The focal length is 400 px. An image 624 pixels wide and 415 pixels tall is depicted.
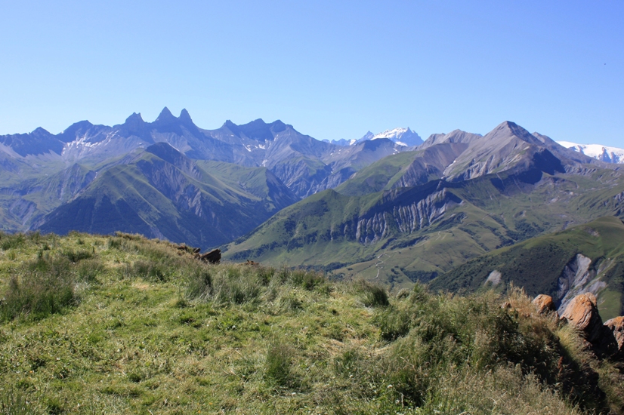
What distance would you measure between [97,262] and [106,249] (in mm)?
3795

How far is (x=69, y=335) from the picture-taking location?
7943mm

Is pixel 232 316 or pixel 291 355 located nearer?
pixel 291 355

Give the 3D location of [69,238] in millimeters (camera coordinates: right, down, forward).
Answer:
(-12211, 1584, 19595)

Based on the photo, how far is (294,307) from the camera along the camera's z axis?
11.1m

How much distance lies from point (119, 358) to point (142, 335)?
3.58 feet

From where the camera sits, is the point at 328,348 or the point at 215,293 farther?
the point at 215,293

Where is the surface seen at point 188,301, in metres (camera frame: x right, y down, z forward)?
(-3.33, 2.55, 10.56)

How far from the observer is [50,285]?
33.8ft

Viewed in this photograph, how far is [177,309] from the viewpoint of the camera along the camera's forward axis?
32.9 ft

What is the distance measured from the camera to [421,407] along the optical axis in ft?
18.2

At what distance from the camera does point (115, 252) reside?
56.0 feet

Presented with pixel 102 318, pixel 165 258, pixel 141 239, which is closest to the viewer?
pixel 102 318

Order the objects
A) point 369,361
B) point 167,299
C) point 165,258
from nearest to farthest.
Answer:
point 369,361 → point 167,299 → point 165,258

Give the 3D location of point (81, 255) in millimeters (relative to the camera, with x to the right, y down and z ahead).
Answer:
(-9077, 1918, 15289)

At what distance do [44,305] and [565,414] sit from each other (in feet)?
34.5

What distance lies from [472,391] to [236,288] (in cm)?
754

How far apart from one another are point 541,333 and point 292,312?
5.72 m

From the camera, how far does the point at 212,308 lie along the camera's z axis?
10.2 metres

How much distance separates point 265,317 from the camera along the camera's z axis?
1009 centimetres

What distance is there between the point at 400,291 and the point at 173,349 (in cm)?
786

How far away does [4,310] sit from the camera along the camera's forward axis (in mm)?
8766

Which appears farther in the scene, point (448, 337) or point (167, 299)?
point (167, 299)
